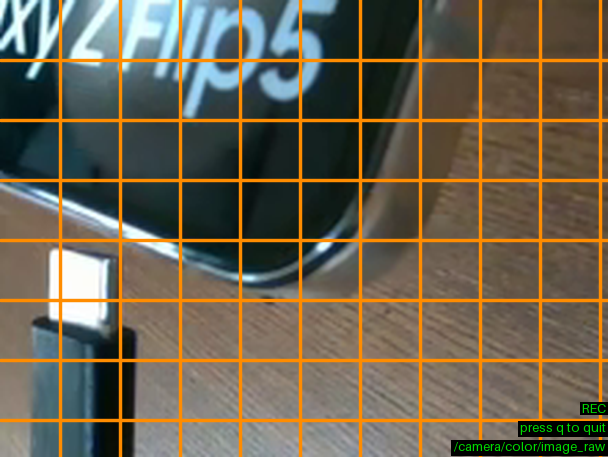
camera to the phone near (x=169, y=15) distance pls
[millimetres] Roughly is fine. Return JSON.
{"answer_mm": 64}

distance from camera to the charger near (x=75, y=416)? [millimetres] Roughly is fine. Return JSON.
{"answer_mm": 82}

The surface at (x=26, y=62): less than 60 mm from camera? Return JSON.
{"answer": false}

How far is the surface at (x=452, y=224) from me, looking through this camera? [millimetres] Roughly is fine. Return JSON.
{"answer_mm": 211}

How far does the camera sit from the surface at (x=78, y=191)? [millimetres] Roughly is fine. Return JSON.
{"answer_mm": 67}

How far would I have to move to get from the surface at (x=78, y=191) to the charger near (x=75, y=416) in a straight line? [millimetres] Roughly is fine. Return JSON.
{"answer_mm": 26}

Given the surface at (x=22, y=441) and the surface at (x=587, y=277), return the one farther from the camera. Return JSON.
{"answer": "surface at (x=22, y=441)"}

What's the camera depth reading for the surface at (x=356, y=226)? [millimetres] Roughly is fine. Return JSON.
{"answer_mm": 53}

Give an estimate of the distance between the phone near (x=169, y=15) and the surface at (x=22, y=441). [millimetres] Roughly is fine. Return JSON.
{"answer_mm": 293}

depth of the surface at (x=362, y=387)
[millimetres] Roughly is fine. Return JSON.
{"answer_mm": 215}

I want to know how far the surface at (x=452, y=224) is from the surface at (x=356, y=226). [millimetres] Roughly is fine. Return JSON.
{"answer_mm": 161}

